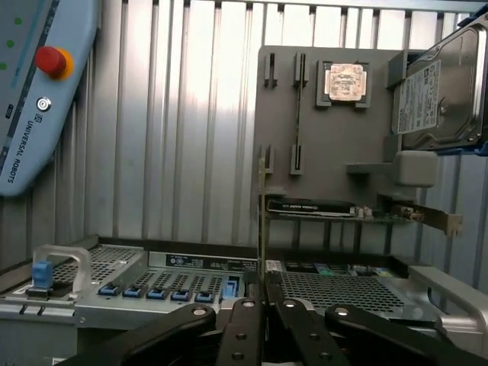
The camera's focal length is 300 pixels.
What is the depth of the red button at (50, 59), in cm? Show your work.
Physical size ≈ 2.9 cm
Edges: (42, 71), (58, 50)
Size in pixels = √((58 - 42)² + (71 - 50)²) = 26 px
Distance from the camera = focal length × physical size / size in pixels = 300 × 2.9 / 26 = 33.5 cm
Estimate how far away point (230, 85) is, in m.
0.383
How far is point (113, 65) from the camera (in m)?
0.385
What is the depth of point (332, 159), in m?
0.375
